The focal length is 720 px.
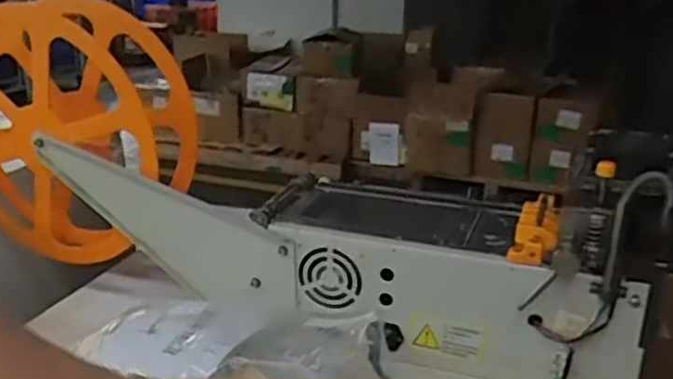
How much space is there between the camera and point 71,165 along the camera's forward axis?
0.880 m

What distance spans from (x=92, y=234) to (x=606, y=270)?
647 mm

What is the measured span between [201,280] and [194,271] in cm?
1.4

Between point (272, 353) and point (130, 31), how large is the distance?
46.9 cm

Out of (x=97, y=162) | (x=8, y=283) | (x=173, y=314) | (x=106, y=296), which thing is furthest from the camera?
(x=8, y=283)

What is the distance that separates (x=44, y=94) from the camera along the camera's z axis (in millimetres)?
873

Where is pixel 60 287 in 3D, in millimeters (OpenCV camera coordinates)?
(-468, 167, 1207)

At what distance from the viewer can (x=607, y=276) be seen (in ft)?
2.295

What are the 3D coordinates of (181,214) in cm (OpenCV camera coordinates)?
(-17.9, 2.9, 82.9)

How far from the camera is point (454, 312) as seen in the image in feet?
2.499

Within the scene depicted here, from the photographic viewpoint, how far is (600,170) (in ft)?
2.246

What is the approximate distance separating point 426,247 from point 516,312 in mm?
111

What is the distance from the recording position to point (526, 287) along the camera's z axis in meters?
0.721

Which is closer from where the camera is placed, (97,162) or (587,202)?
(587,202)

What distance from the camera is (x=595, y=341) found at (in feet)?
2.353

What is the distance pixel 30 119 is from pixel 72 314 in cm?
26.8

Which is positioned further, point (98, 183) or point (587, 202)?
point (98, 183)

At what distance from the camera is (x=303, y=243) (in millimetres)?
788

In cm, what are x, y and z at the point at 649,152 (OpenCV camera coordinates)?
(31.9, -3.7, 74.9)

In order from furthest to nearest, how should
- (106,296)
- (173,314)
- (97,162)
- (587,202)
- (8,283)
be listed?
(8,283) > (106,296) > (97,162) > (173,314) > (587,202)

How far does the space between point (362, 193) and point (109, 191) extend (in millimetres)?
310

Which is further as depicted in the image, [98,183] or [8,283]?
[8,283]

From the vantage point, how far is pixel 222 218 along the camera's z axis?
81.1cm
